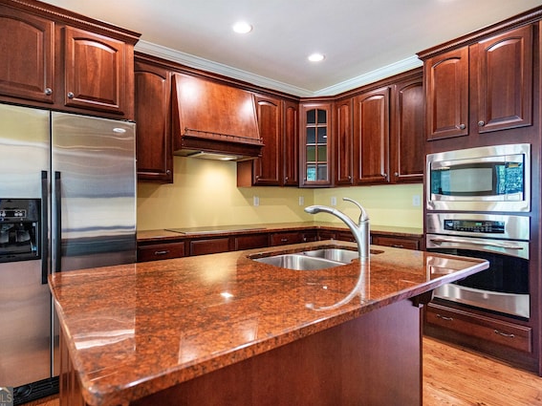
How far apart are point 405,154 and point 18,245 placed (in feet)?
10.8

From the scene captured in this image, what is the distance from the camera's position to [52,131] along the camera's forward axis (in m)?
2.06

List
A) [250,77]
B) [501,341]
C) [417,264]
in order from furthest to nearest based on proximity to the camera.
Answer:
[250,77] > [501,341] > [417,264]

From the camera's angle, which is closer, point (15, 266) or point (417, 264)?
point (417, 264)

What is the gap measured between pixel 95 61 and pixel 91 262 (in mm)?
1385

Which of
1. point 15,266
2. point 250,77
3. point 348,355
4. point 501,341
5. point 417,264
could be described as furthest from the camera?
point 250,77

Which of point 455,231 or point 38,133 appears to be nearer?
point 38,133

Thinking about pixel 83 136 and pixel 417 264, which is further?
pixel 83 136

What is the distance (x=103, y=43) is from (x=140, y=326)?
7.45ft

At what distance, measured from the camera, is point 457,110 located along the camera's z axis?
2.73m

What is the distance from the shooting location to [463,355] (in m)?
2.62

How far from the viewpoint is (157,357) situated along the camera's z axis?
612 mm

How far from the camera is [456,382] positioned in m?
2.24

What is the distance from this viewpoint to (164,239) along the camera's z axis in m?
2.70

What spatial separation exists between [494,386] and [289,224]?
245 centimetres

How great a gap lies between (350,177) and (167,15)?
7.99 feet

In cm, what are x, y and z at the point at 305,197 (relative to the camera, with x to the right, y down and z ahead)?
(47, -8, 464)

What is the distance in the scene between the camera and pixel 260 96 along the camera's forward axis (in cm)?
368

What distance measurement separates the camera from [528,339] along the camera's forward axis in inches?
93.7

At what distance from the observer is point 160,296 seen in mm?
998

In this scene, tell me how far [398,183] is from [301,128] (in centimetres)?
130

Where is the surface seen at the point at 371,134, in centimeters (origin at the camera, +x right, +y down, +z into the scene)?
(108, -74, 364)

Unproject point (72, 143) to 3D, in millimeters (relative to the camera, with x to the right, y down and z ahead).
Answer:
(-1300, -387, 2120)
